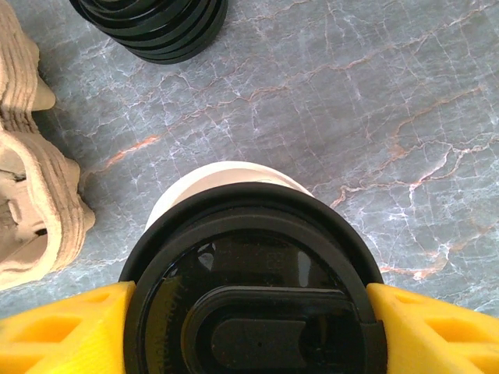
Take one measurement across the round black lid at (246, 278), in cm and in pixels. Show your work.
Actual size ~ 8.2 cm
Opposite edges: (120, 279), (380, 277)
Size in the image = sqrt((380 - 120)**2 + (279 - 277)**2) = 260 px
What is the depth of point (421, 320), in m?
0.068
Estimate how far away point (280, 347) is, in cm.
7.9
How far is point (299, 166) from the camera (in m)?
0.232
